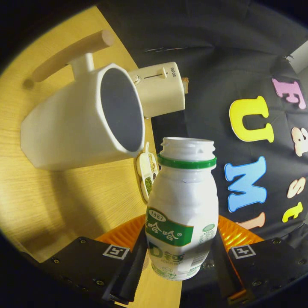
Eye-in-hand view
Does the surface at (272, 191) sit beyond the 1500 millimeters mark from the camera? no
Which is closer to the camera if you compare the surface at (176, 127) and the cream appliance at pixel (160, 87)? cream appliance at pixel (160, 87)
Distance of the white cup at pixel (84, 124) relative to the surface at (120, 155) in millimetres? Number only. 37
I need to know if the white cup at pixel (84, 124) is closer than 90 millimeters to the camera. yes
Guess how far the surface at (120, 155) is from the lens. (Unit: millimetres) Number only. 95
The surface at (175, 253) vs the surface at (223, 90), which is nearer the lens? surface at (175, 253)
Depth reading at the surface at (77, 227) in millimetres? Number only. 136
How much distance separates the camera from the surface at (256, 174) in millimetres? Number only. 633
